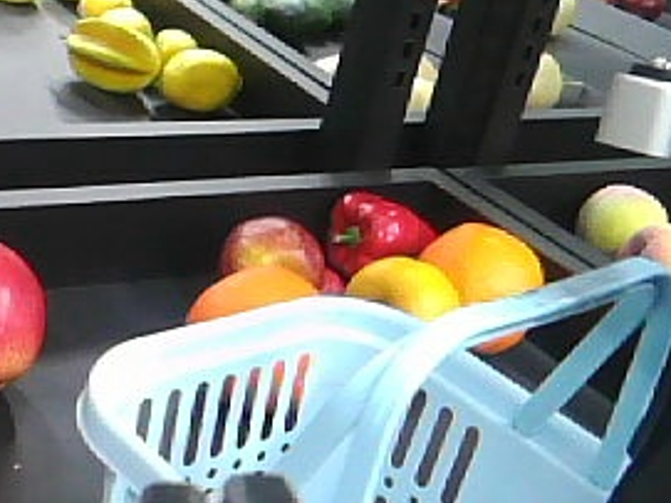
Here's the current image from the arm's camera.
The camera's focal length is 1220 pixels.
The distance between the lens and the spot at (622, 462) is 20.8 inches.
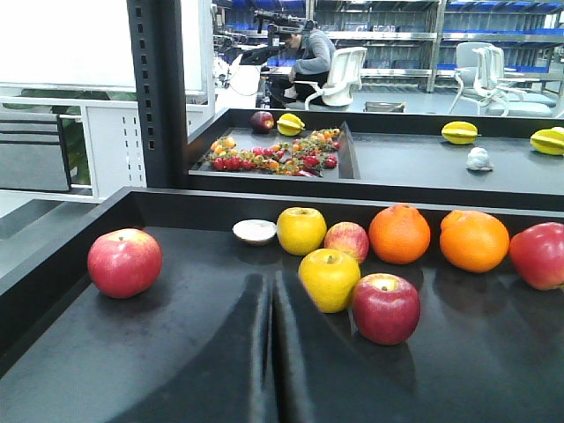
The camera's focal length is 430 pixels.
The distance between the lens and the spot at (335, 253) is 23.2 inches.
